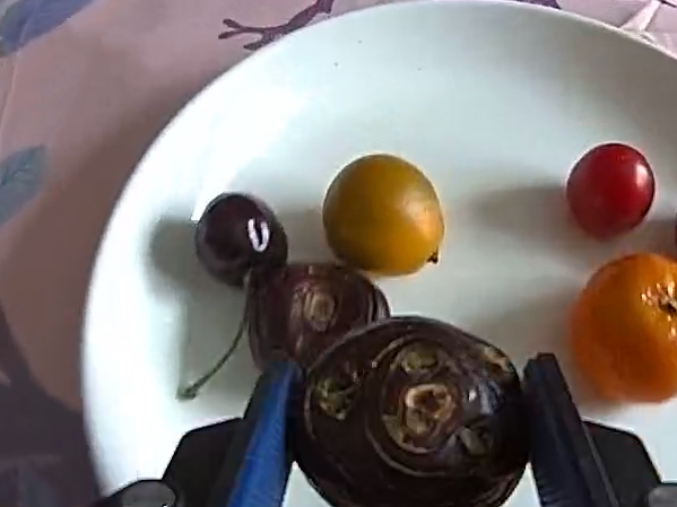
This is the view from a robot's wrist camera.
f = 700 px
### Is the width of the red tomato @ (x=612, y=182) greater than 5 centimeters? (yes/no)
no

### Can you tell me if the red tomato @ (x=612, y=182) is right or left of the dark brown wrinkled fruit @ (x=410, y=421) in this shot?
right

### To be placed on the dark brown wrinkled fruit @ (x=410, y=421), does the red tomato @ (x=612, y=182) have to go down or up in the frame?
down

